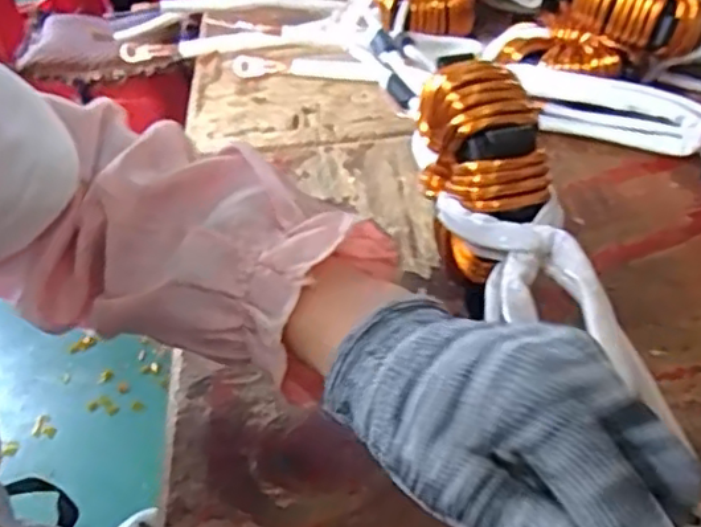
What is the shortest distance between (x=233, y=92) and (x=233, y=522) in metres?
0.477

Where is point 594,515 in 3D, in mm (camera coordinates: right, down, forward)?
(60, 63, 176)

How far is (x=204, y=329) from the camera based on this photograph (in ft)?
1.007

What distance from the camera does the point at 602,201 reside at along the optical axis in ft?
1.717

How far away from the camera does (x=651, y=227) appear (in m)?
0.497

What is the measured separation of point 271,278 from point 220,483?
132 mm

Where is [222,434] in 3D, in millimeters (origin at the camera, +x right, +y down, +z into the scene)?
(-64, 88, 384)

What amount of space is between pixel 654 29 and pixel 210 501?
0.474 meters

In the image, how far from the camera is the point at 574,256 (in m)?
0.338

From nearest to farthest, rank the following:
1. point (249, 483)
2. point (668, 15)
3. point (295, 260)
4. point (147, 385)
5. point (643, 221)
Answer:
point (295, 260) < point (249, 483) < point (643, 221) < point (668, 15) < point (147, 385)

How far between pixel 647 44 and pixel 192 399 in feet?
1.435

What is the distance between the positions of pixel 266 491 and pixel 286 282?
13.1 centimetres

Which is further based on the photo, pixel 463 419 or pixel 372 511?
pixel 372 511

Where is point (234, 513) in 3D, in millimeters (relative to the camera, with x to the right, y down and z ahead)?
(-53, 115, 344)

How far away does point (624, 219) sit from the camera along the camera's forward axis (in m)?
0.504

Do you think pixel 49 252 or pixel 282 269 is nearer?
pixel 282 269

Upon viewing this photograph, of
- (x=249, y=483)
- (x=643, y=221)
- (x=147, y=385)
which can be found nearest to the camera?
(x=249, y=483)

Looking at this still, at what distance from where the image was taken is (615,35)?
596 mm

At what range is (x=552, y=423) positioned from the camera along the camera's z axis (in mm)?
186

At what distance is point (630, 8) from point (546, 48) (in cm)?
7.1

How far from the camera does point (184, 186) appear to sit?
322mm

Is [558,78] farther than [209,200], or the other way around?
[558,78]

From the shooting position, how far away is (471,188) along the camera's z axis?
0.370 meters
